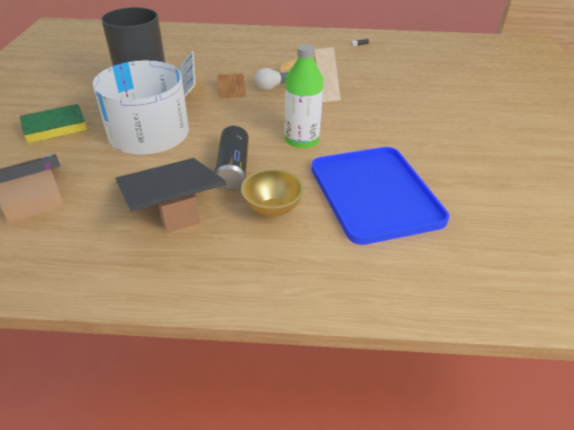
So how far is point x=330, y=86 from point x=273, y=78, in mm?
Approximately 129 mm.
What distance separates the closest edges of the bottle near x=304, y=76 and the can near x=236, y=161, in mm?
Approximately 76 mm.
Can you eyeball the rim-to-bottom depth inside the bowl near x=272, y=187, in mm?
Approximately 40 mm.
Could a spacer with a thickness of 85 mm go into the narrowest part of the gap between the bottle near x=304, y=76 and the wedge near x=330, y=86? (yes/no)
Yes.
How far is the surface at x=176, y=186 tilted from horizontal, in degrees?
Approximately 22°.
